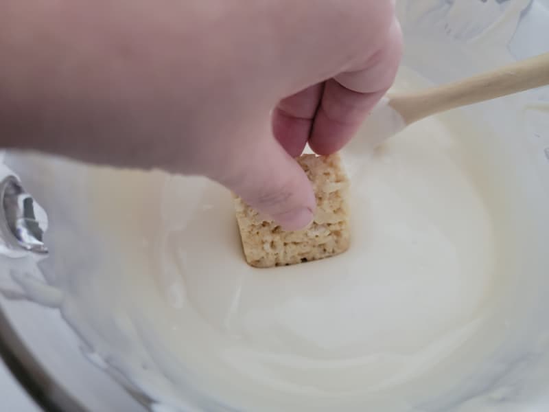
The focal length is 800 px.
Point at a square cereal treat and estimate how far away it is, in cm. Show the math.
Location: (310, 237)
Opposite edges: (248, 262), (348, 182)
Span in pixels = sqrt((348 - 248)^2 + (262 - 182)^2) = 128 px
Actual span ≈ 5.0 cm
Distance = focal length * actual span / span in pixels = 800 * 5.0 / 128 = 31.2 cm
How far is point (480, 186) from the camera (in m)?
0.36
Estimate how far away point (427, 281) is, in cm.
32.1
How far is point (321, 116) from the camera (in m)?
0.30
